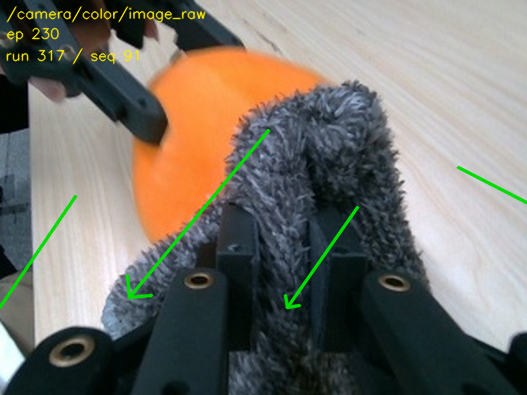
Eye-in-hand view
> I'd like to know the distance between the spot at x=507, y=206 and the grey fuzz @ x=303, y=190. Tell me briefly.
Just about 19.5 centimeters.
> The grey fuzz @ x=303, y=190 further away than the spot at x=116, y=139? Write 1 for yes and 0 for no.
0
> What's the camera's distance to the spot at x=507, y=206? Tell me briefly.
22.3 centimeters or so.
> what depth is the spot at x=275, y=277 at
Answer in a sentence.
It's roughly 8.0 centimeters from the lens.
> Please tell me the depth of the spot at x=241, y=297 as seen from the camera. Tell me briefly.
7.1 centimeters.
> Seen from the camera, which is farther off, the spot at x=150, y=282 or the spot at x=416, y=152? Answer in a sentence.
The farther one is the spot at x=416, y=152.
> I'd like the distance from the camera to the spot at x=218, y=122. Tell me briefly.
10.8 centimeters from the camera.
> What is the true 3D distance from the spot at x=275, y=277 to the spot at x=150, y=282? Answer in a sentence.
I'd say 3.0 centimeters.
